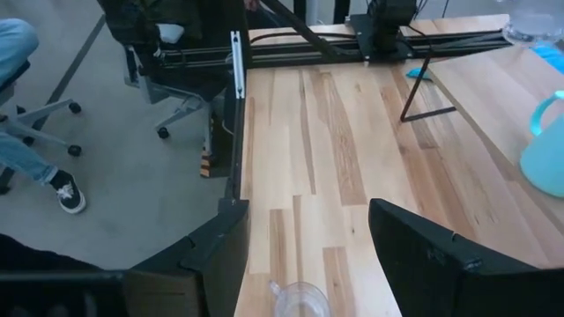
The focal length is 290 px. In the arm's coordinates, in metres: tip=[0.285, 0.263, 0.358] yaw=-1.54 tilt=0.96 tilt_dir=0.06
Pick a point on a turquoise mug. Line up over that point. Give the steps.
Turquoise mug: pixel (543, 153)
Where the gripper would land: (300, 315)
Offset right in the picture: about 0.287 m
Offset up in the picture: about 0.145 m
Picture right, in the arm's axes = (cos(yaw), sin(yaw)) = (cos(-1.54), sin(-1.54)) = (0.031, -1.000)
Picture up, in the arm's axes = (-sin(yaw), cos(yaw)) = (1.000, 0.031)
Move = offset right * picture right + offset up * picture up = 0.287 * (0.031, -1.000) + 0.145 * (1.000, 0.031) = (0.154, -0.283) m
New position = tip + move = (0.285, 0.263) + (0.154, -0.283) = (0.439, -0.020) m
Distance to move = sqrt(0.154^2 + (-0.283)^2) = 0.322 m
Lined up to begin with (within 0.02 m)? 0.322 >= 0.02, so no
